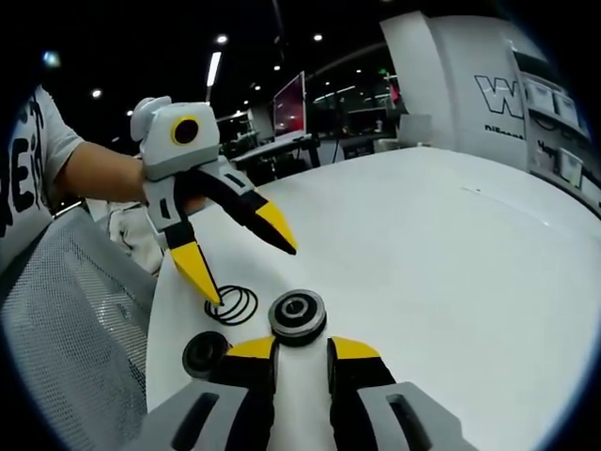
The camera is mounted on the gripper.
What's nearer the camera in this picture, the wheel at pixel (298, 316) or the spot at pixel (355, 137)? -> The wheel at pixel (298, 316).
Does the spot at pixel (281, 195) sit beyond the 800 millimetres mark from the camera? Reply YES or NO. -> NO.
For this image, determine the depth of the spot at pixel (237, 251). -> 264 millimetres.
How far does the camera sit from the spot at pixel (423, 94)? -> 1426 millimetres.
